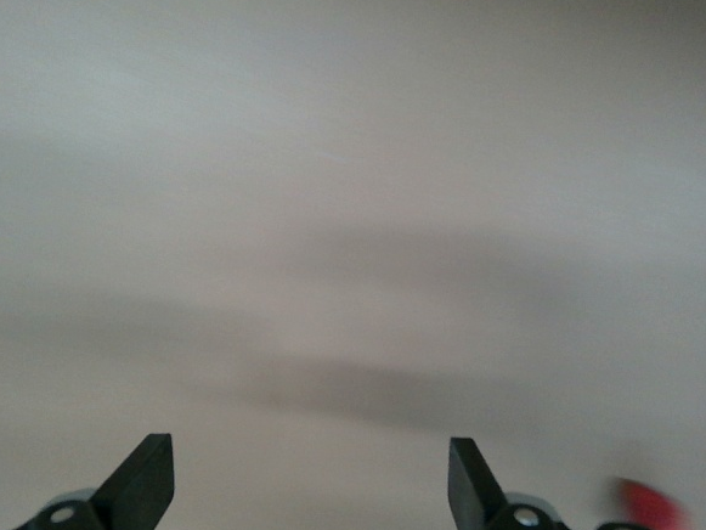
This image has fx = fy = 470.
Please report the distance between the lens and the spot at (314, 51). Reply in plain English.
I'd estimate 24.5cm.
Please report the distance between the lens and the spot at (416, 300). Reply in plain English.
I'd estimate 27.3cm.
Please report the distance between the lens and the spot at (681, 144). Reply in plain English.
I'd estimate 25.9cm.
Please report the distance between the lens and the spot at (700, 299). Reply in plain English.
I'd estimate 27.8cm.
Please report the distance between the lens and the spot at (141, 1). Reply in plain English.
I'd estimate 23.8cm.
